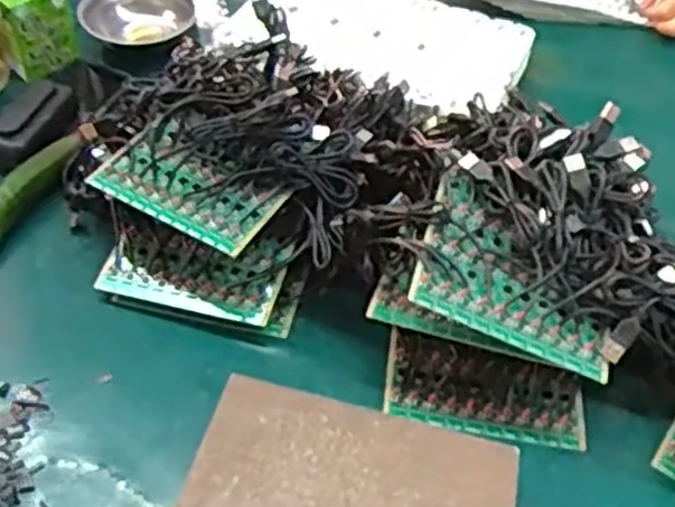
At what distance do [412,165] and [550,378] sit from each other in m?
0.195

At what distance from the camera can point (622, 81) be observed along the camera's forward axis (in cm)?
93.6

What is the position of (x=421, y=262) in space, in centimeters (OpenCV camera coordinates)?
(5.8, 0.6, 55.9)

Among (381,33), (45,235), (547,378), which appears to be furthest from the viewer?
(381,33)

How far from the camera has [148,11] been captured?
898 mm

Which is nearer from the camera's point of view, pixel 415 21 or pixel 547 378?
pixel 547 378

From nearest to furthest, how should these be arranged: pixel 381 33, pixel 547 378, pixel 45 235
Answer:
1. pixel 547 378
2. pixel 45 235
3. pixel 381 33

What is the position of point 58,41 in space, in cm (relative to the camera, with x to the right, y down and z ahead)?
(-28.4, -21.5, 81.4)

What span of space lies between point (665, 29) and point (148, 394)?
71.6cm

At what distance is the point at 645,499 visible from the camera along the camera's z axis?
0.559 metres

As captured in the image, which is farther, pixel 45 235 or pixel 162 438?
pixel 45 235

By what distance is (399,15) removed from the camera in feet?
2.921

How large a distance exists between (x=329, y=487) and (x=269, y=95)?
0.302 m

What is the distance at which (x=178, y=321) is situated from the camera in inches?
24.64

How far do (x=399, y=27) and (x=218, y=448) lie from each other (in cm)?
52.5

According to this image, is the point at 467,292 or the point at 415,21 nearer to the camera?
the point at 467,292

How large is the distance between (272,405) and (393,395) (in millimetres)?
96

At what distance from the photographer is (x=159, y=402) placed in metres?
0.578

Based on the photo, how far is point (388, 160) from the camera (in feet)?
2.138

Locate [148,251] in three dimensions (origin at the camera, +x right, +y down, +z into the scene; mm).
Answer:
(-152, -2, 650)

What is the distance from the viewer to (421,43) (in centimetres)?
85.3

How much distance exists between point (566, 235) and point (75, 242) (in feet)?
1.305

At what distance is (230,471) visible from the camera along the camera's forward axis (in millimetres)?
511
